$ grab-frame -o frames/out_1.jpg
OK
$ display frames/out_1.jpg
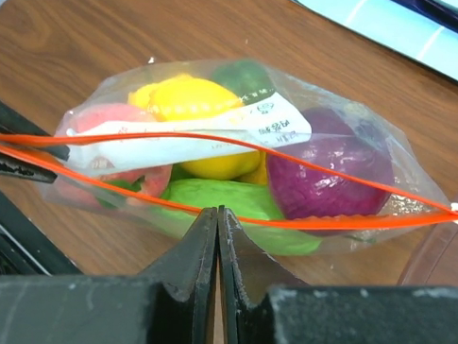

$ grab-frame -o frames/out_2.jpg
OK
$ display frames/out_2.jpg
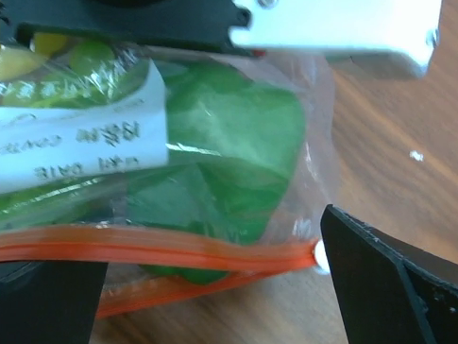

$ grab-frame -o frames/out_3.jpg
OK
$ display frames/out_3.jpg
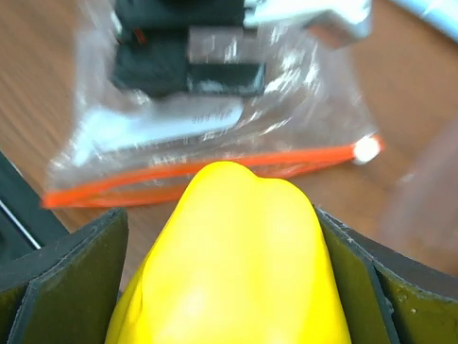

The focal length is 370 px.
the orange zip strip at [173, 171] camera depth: 12 inches.
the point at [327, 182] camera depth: 12 inches.
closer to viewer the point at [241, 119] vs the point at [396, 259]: The point at [396, 259].
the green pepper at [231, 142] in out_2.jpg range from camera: 6 inches.
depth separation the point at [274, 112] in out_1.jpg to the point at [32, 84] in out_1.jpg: 8 inches.
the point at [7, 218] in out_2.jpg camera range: 5 inches.
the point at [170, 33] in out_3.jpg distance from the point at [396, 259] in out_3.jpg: 8 inches.
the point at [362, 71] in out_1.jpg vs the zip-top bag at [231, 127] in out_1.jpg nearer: The zip-top bag at [231, 127] in out_1.jpg.
